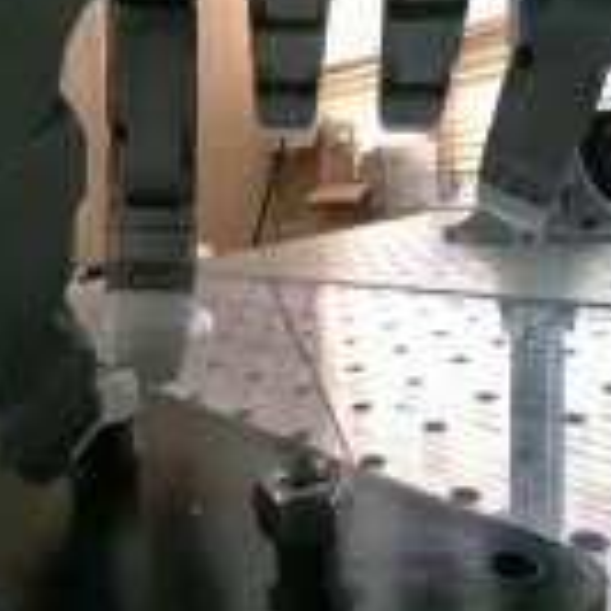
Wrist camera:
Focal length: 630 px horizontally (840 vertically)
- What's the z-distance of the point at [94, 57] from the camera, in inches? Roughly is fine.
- 104 inches.
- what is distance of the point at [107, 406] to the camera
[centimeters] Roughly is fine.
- 13 centimeters.
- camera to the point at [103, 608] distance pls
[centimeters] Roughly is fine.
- 9 centimeters.
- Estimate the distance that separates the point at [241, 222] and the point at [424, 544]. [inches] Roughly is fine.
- 126 inches.
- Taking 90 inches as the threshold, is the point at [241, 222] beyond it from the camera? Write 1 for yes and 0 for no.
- 1
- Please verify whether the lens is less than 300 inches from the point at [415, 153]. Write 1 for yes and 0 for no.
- 1
